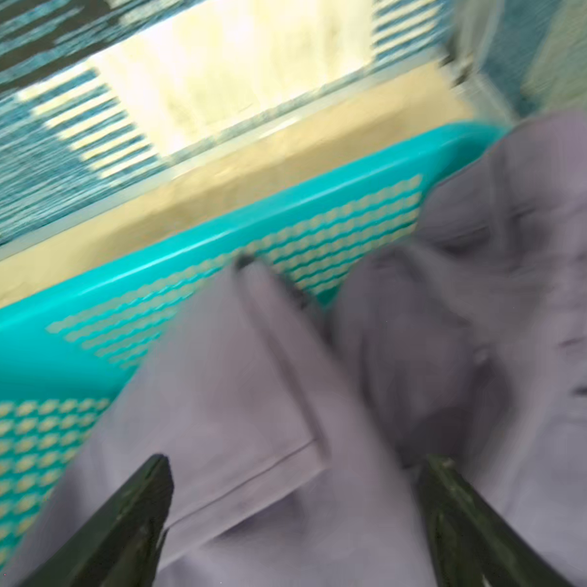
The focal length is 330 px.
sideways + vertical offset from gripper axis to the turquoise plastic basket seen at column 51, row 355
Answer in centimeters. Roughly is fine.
17 left / 5 down
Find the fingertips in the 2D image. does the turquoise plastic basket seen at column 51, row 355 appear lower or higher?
higher
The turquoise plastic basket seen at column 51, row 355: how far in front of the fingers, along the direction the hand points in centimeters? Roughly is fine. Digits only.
12
